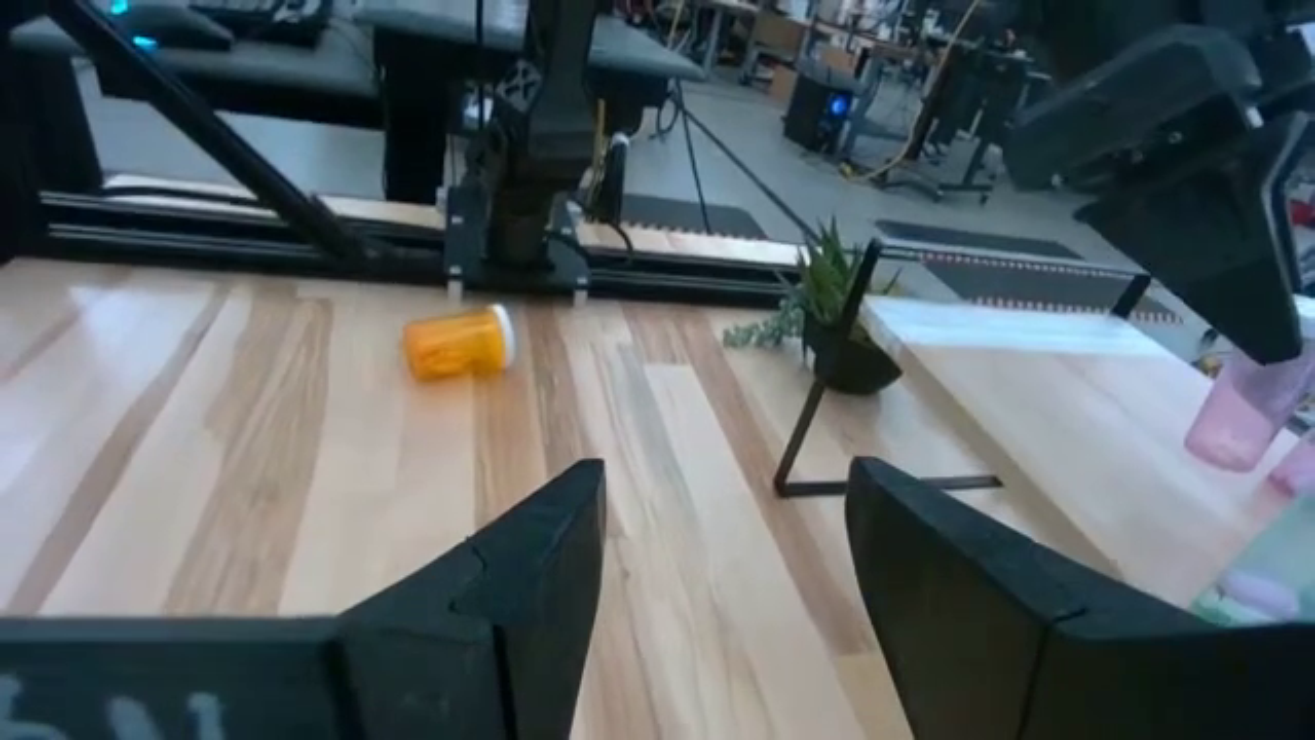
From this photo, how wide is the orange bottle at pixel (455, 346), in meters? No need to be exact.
0.04 m.
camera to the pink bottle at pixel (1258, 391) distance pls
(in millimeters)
235 mm.
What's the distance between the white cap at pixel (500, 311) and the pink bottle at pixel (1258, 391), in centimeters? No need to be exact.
41 cm.
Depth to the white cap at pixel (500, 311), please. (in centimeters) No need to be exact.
47 cm.
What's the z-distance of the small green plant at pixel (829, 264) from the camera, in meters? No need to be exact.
0.53 m.
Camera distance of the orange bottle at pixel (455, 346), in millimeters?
468 mm.
